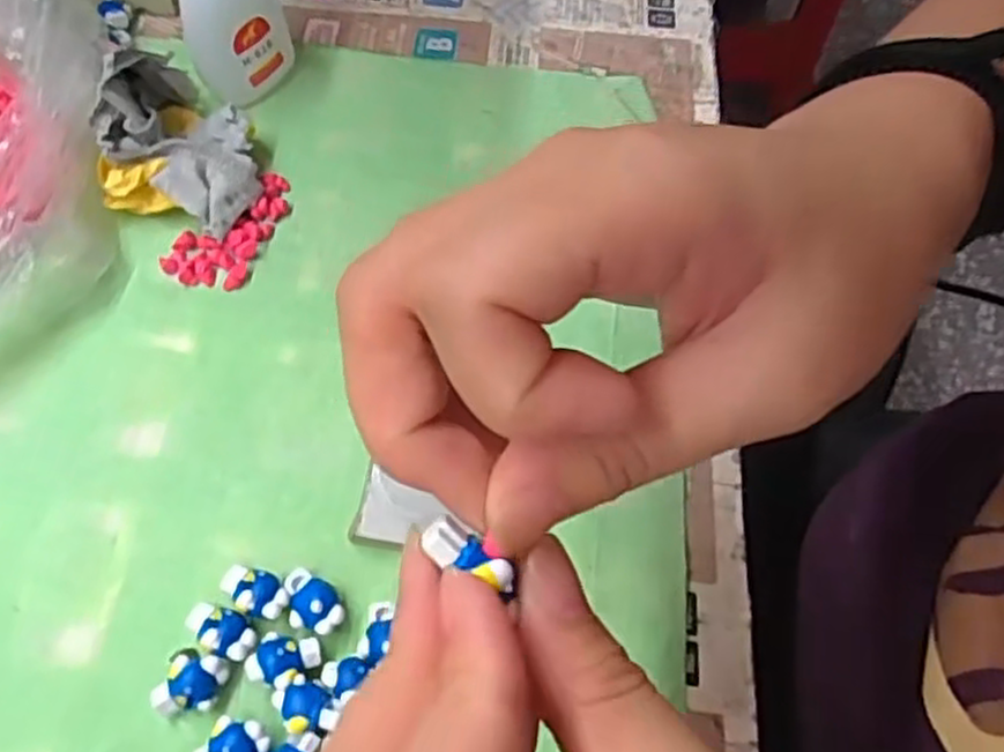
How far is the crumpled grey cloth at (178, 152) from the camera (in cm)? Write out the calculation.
Endpoints: (99, 94), (261, 190)
True size ≈ 7.7 cm
Size in the image = √((261 - 99)² + (190 - 94)²) = 188 px
Focal length ≈ 850 px
Distance = focal length · true size / size in the image = 850 · 7.7 / 188 = 34.8 cm
